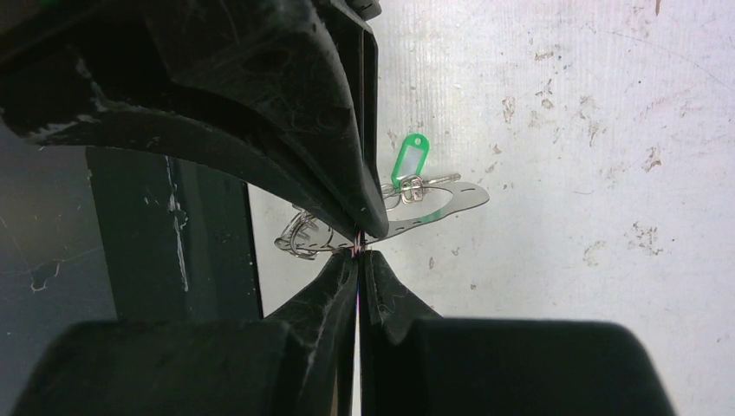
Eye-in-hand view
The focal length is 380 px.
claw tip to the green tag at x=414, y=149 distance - 7 in.
